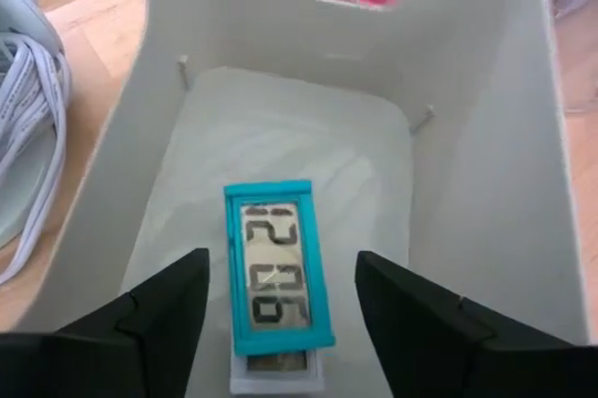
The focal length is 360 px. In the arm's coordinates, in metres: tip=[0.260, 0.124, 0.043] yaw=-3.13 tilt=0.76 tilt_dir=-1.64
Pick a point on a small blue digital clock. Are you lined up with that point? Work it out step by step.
Small blue digital clock: pixel (278, 285)
Going straight down, the gripper lands at: (272, 278)
Gap right in the picture ≈ 0.003 m
Gap up in the picture ≈ -0.002 m
Picture right, in the arm's axes = (cos(yaw), sin(yaw)) = (cos(-3.13), sin(-3.13)) = (-1.000, -0.012)
Picture up, in the arm's axes = (-sin(yaw), cos(yaw)) = (0.012, -1.000)
Move = gap right · picture right + gap up · picture up = 0.003 · (-1.000, -0.012) + (-0.002) · (0.012, -1.000) = (-0.003, 0.002) m
Goal = tip + move = (0.260, 0.124) + (-0.003, 0.002) = (0.257, 0.126) m
Length of the move = √((-0.003)² + 0.002²) = 0.004 m
Lined up (within 0.02 m)? 0.004 < 0.02, so yes
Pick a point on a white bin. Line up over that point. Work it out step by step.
White bin: pixel (450, 54)
Going straight down, the gripper lands at: (272, 278)
Gap right in the picture ≈ 0.077 m
Gap up in the picture ≈ 0.093 m
Picture right, in the arm's axes = (cos(yaw), sin(yaw)) = (cos(-3.13), sin(-3.13)) = (-1.000, -0.012)
Picture up, in the arm's axes = (-sin(yaw), cos(yaw)) = (0.012, -1.000)
Move = gap right · picture right + gap up · picture up = 0.077 · (-1.000, -0.012) + 0.093 · (0.012, -1.000) = (-0.076, -0.094) m
Goal = tip + move = (0.260, 0.124) + (-0.076, -0.094) = (0.184, 0.030) m
Length of the move = √((-0.076)² + (-0.094)²) = 0.121 m
Lined up before the move (within 0.02 m)? 0.121 ≥ 0.02, so no
